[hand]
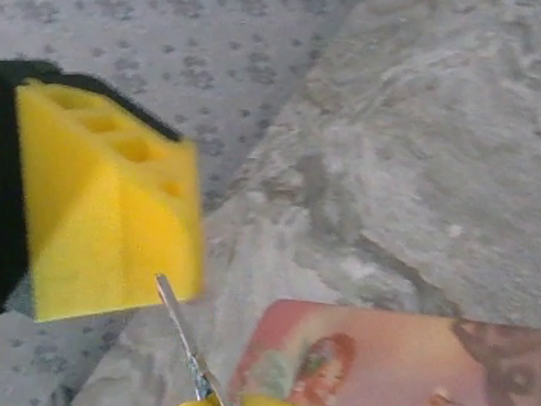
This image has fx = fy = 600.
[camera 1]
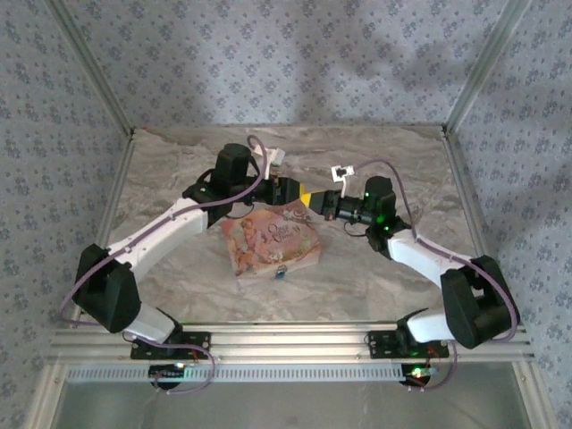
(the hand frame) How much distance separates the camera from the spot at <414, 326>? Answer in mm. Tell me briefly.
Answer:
Somewhere near 262 millimetres.
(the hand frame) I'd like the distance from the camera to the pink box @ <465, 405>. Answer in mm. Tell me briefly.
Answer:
223 millimetres, roughly.
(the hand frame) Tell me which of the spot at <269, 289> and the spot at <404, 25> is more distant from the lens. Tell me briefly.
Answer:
The spot at <404, 25>.
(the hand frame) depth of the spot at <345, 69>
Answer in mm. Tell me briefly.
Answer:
That's 658 millimetres.
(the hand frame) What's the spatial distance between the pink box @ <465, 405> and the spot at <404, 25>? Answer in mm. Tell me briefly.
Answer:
It comes to 472 millimetres.
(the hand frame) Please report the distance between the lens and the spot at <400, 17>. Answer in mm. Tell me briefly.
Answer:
About 635 millimetres from the camera.
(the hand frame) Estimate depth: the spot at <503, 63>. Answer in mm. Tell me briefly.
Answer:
465 millimetres or so.
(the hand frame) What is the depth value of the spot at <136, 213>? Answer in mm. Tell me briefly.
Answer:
Maybe 111 millimetres.
